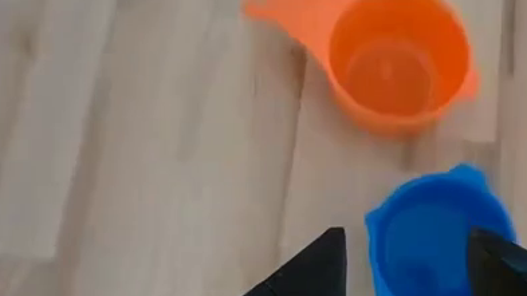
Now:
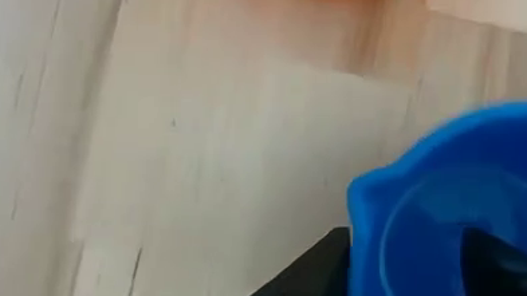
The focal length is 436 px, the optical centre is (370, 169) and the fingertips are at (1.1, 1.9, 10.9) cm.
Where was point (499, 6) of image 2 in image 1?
[471, 131]
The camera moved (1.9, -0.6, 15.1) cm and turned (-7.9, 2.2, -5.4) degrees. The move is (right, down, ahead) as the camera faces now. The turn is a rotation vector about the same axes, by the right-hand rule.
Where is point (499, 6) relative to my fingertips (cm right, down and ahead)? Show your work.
Match in image 1: (471, 131)
Lens distortion: small
With the camera's turn undone = (471, 131) rotated by (7.9, -2.2, 5.4) degrees = (461, 79)
Parallax in y = 79 − 6 = 73 px
Pixels from centre = 79 − 169 = -90 px
Depth = (focal length × move down − pixels from centre × move ahead) ÷ parallax = (436 × (-0.6) − (-90) × 15.1) ÷ 73 = (-261.6 − (-1359)) ÷ 73 = 1097.4 ÷ 73 = 15.0 cm
Right of the camera = (x − centre x) × depth ÷ focal length = (499 − 370) × 15.0 ÷ 436 = 4.4 cm
Down from the camera = (y − centre y) × depth ÷ focal length = (6 − 169) × 15.0 ÷ 436 = -5.6 cm
From the fingertips = (right, down, depth) − fingertips = (4.4, -5.6, 15.0) − (1.1, 1.9, 10.9) = (3.3, -7.5, 4.1) cm
Between the fingers? no
